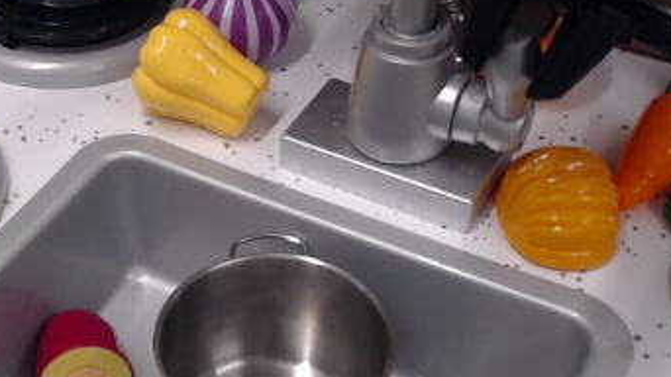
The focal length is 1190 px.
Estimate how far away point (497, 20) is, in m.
0.422
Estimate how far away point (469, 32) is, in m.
0.431
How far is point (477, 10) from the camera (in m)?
0.422
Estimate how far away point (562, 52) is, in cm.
43.4
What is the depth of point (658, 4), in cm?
41.3
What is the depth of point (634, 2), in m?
0.404
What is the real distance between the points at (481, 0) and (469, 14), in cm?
0.9
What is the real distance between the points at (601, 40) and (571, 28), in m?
0.027
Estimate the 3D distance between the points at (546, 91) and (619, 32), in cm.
3.9
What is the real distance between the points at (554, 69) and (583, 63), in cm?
1.3
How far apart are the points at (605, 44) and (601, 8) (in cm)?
1.3
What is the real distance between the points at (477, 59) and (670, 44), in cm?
6.7
